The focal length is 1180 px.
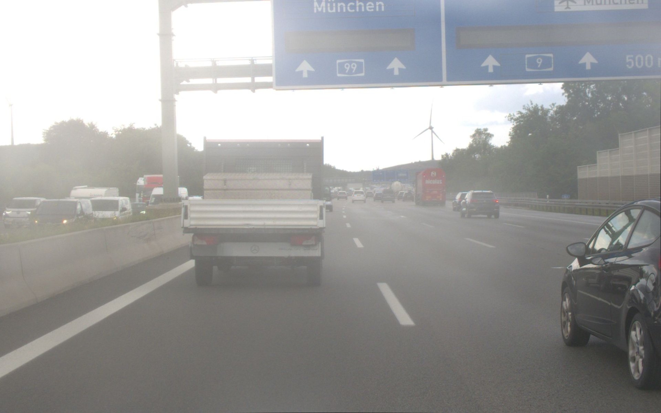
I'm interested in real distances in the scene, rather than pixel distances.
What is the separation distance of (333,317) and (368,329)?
3.90 ft

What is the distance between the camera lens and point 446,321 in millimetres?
13946

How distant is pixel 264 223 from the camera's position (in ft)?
50.8

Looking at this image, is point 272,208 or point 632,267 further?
point 272,208

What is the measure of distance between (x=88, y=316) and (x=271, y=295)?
365 centimetres

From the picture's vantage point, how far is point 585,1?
45.2 m

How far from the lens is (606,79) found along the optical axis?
4521 centimetres

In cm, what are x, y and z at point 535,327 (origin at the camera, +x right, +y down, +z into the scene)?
(233, 139, 1321)

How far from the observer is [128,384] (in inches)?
367

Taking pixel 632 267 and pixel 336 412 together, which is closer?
pixel 336 412

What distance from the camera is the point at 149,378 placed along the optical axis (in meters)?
9.61

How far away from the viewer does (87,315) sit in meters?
14.5

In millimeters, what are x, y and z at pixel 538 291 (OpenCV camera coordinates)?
(3201, 1348, 17950)

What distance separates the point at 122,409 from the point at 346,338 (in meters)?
4.39

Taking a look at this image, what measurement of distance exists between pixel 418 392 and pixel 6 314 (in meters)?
6.45

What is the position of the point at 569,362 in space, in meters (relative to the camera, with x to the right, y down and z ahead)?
(2.17, 1.44, 10.64)

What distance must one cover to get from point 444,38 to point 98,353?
35801mm

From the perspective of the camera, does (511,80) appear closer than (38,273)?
No

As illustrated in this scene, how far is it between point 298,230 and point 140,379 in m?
6.13

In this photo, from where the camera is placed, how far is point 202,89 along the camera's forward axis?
45932mm

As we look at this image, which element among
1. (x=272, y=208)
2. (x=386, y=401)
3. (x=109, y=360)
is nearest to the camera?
(x=386, y=401)

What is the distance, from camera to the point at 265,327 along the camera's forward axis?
13.2m

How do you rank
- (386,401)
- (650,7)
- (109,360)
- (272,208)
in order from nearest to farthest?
(386,401), (109,360), (272,208), (650,7)
